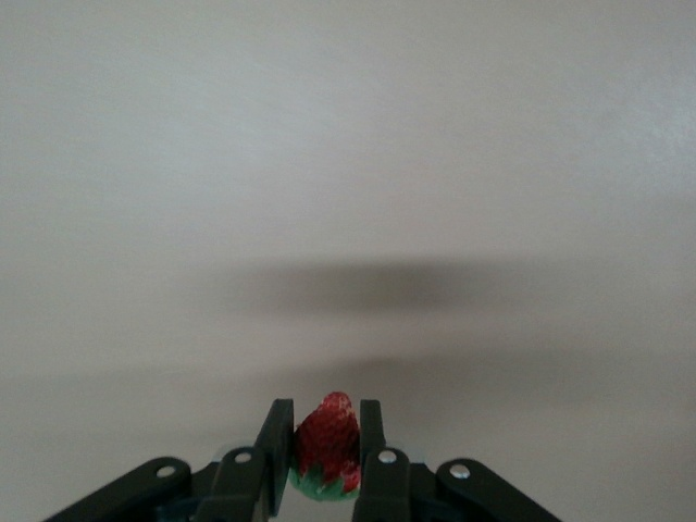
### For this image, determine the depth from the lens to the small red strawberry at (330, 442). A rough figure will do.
approx. 14 cm

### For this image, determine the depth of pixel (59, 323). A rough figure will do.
approx. 24 cm

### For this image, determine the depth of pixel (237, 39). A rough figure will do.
approx. 22 cm

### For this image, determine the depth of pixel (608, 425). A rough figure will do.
approx. 27 cm

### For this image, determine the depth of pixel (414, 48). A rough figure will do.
approx. 23 cm

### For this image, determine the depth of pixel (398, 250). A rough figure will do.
approx. 25 cm

